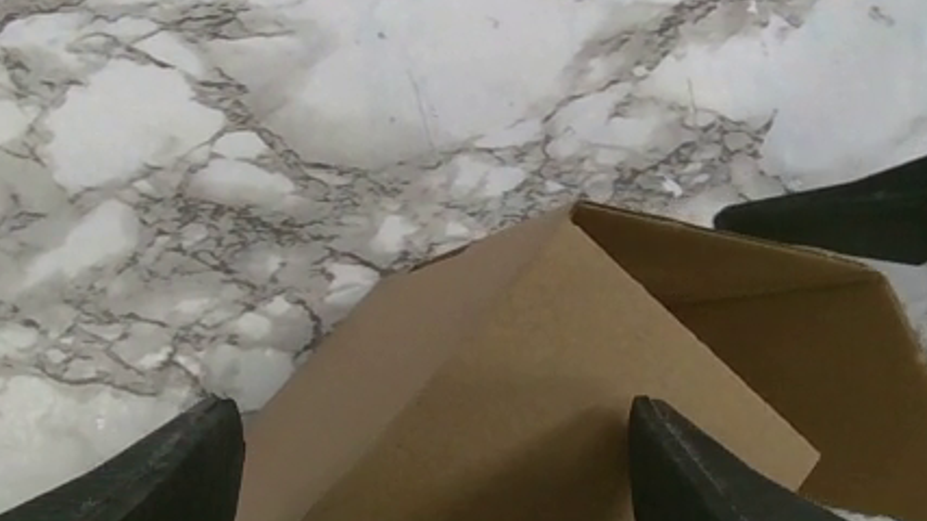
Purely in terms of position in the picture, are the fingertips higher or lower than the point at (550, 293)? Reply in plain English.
In the picture, the fingertips appear lower than the point at (550, 293).
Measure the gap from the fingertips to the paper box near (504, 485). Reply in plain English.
Distance from the fingertips to the paper box near (504, 485): 15 mm.
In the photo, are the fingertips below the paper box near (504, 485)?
No.
